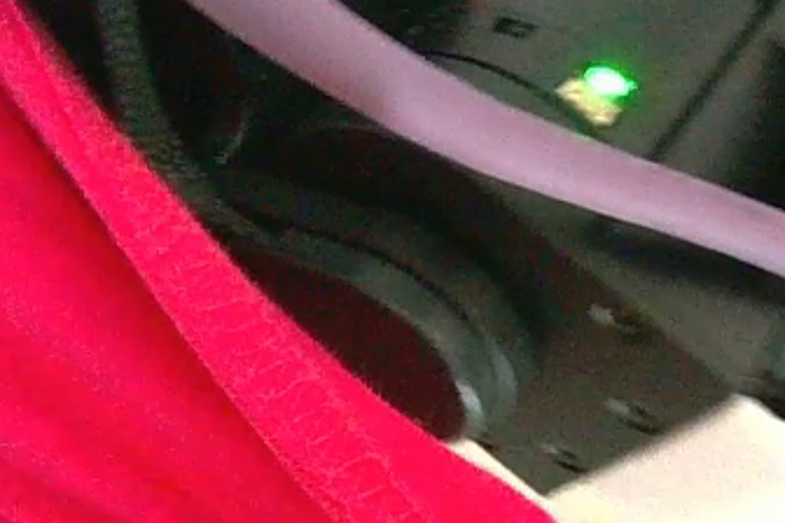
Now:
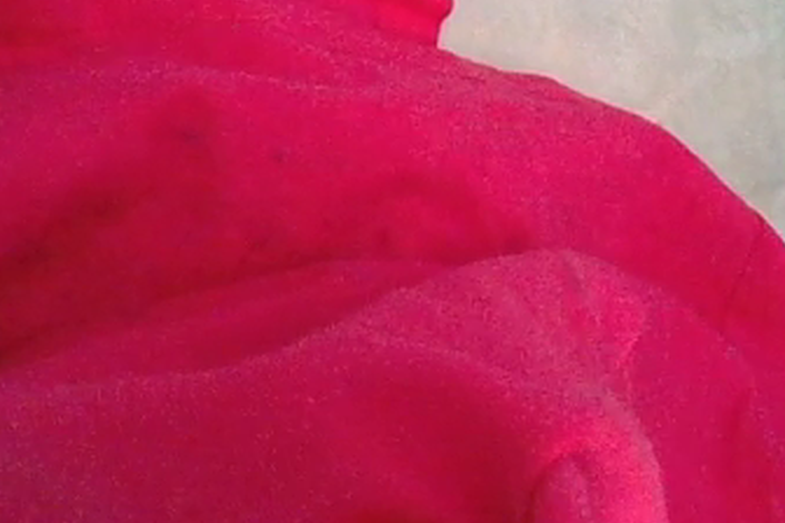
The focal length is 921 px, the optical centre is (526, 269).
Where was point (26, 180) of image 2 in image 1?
out of view
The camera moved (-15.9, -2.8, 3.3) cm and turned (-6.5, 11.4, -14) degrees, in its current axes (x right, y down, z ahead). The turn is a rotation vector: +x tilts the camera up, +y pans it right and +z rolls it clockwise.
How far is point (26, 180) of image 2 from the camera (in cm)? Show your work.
Same point in image 1: out of view, so can't triangulate
Depth by eye ≈ 17.3 cm
